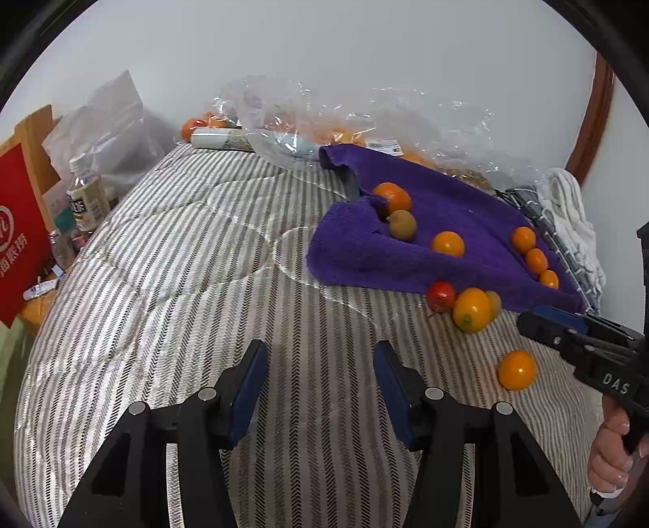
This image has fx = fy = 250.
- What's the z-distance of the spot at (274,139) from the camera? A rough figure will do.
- 28 centimeters
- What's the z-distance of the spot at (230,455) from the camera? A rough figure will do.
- 9 centimeters
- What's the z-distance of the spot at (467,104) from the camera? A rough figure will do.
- 30 centimeters
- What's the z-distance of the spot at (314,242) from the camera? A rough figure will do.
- 16 centimeters
